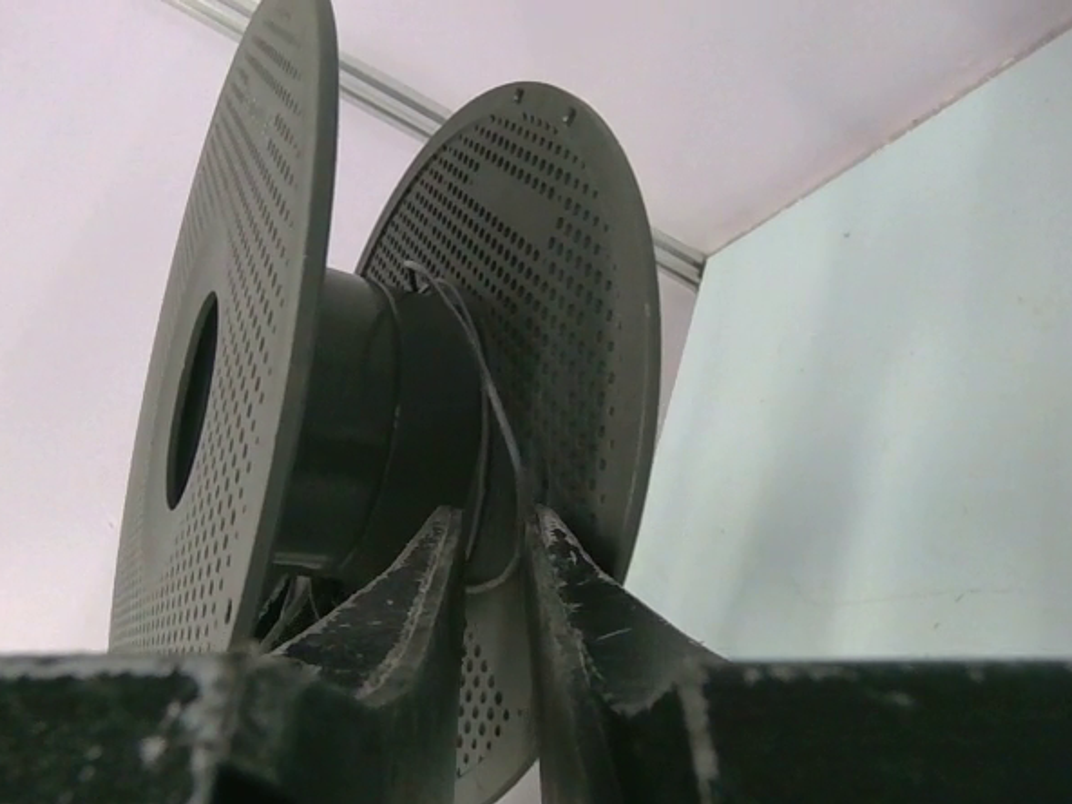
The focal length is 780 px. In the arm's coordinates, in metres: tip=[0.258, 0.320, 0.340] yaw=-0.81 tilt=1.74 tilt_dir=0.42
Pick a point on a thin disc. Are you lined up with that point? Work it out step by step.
Thin disc: at (221, 415)
Where the gripper would land if it went straight down: (494, 527)
Error right in the picture ≈ -0.006 m
Error up in the picture ≈ 0.008 m
Picture right, in the arm's axes = (cos(yaw), sin(yaw)) = (cos(-0.81), sin(-0.81)) = (0.689, -0.724)
Picture up, in the arm's axes = (-sin(yaw), cos(yaw)) = (0.724, 0.689)
Move = error right × picture right + error up × picture up = -0.006 × (0.689, -0.724) + 0.008 × (0.724, 0.689) = (0.002, 0.010) m
New position = tip + move = (0.258, 0.320) + (0.002, 0.010) = (0.260, 0.330) m
Length of the move = √(0.002² + 0.010²) = 0.010 m
Lined up (within 0.02 m)? 0.010 < 0.02, so yes
